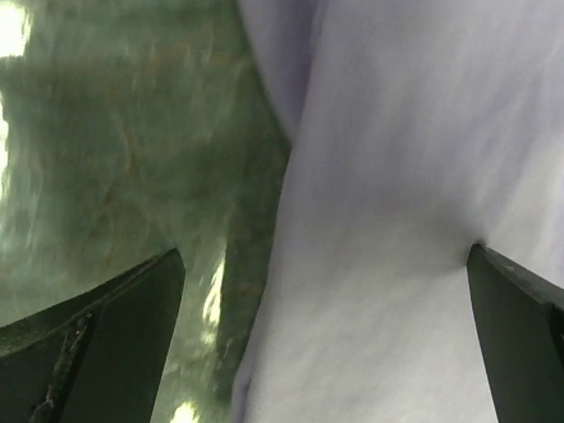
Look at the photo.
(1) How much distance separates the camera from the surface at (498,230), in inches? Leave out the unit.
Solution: 5.7
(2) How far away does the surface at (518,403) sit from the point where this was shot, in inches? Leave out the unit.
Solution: 4.2
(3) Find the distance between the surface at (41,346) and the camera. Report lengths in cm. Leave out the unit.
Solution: 8.4
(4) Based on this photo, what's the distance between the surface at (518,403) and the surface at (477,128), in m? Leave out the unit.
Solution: 0.069
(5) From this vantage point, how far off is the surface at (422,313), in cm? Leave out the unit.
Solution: 14.9
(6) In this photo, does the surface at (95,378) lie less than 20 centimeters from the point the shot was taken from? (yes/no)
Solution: Yes
